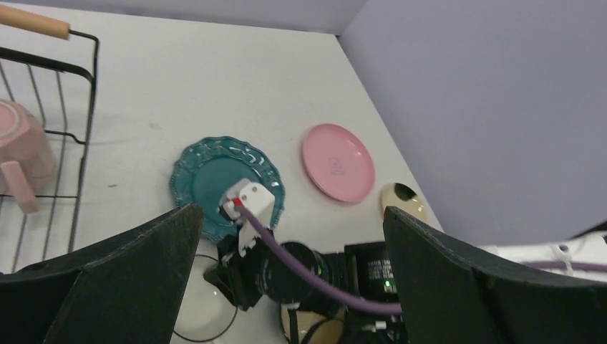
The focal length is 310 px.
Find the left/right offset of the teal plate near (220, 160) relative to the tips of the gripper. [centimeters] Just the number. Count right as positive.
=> -14.9
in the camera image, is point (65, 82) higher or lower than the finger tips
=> Higher.
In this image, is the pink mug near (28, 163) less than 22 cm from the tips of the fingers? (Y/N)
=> N.
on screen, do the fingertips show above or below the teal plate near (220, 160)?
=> Below.
